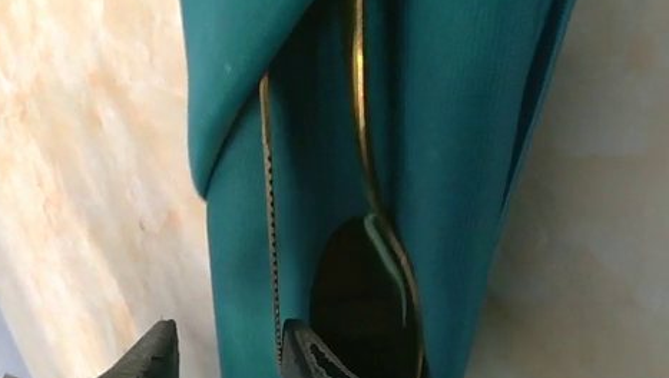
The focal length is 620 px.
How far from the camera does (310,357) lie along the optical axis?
112 mm

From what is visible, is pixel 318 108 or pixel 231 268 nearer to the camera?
pixel 318 108

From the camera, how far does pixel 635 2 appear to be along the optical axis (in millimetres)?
81

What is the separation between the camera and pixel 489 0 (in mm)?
77

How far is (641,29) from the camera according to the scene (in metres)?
0.082

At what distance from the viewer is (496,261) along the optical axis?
0.110 m

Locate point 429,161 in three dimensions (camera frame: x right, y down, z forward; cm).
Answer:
(1.3, -0.4, 9.0)

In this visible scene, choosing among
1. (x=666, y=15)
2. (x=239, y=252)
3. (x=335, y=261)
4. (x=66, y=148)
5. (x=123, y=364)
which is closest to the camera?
(x=666, y=15)

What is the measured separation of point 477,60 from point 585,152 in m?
0.023

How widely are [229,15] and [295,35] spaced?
1.1 cm

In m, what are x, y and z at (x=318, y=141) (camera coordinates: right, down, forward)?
(-0.003, -0.009, 0.114)

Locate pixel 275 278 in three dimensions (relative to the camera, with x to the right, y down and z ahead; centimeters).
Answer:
(-1.3, 2.0, 13.5)

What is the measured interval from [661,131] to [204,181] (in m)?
0.089

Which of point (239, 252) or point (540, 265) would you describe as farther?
point (239, 252)

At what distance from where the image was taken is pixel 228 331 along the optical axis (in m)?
0.166

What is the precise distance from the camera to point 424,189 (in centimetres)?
9.3

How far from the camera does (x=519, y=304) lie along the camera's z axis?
4.32 inches

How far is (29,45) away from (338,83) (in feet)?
0.693

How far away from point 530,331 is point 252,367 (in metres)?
0.085

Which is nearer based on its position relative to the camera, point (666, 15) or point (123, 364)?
point (666, 15)

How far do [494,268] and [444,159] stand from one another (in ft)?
0.102

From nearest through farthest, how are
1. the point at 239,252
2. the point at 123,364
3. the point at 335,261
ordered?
the point at 123,364 < the point at 335,261 < the point at 239,252

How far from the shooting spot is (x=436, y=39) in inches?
3.22
